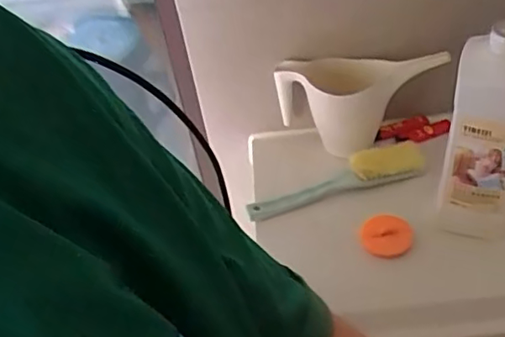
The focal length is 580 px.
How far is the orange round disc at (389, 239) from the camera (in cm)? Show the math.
Edge pixels: (359, 236), (413, 236)
Real size ≈ 5.9 cm
Size in pixels = 413 - 359 = 54 px
Distance from the camera = focal length * real size / size in pixels = 580 * 5.9 / 54 = 63.4 cm
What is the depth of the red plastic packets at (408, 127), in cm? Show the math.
Edge pixels: (379, 128), (449, 129)
Real size ≈ 9.0 cm
Size in pixels = sqrt((449 - 379)^2 + (129 - 128)^2) = 70 px
Distance from the camera = focal length * real size / size in pixels = 580 * 9.0 / 70 = 74.6 cm
